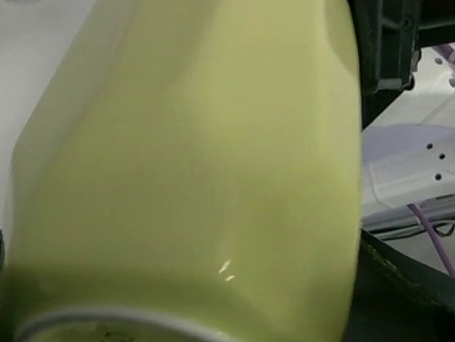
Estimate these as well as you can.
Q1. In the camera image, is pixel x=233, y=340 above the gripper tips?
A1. No

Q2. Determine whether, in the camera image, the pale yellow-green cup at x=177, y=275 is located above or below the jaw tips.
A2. Below

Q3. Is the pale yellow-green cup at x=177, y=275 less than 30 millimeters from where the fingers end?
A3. No

